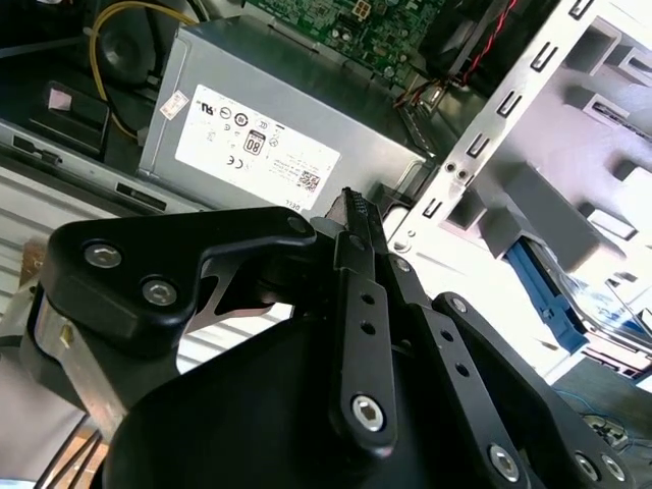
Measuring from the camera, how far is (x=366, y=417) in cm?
6.3

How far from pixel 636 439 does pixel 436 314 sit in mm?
2465

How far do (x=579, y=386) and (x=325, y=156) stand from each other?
1971 millimetres

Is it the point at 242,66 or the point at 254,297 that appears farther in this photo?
the point at 242,66

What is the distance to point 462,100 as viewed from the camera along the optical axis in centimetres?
25.2

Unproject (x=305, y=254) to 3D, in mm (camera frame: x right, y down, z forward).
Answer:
(-5, 3, 111)

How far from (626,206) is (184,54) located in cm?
40.2

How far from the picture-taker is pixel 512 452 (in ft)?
0.220

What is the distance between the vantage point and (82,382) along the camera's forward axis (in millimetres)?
74

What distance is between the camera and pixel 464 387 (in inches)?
3.04

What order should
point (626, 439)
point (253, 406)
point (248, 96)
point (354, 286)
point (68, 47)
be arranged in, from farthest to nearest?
1. point (626, 439)
2. point (68, 47)
3. point (248, 96)
4. point (354, 286)
5. point (253, 406)

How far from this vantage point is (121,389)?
0.216ft

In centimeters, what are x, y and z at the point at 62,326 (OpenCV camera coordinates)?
(-5.0, 1.6, 7.6)

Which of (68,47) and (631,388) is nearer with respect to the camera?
(68,47)

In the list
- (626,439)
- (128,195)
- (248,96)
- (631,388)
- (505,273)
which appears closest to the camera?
(248,96)

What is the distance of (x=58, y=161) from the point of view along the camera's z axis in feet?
0.672

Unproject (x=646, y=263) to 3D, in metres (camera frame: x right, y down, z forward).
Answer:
(0.340, 0.022, 0.422)

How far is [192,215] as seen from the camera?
97 millimetres

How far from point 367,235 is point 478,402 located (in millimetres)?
65

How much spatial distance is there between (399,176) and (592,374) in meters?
1.909

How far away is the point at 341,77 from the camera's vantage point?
0.296 meters

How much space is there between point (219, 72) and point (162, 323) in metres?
0.153

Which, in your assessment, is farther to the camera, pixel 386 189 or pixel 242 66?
pixel 386 189
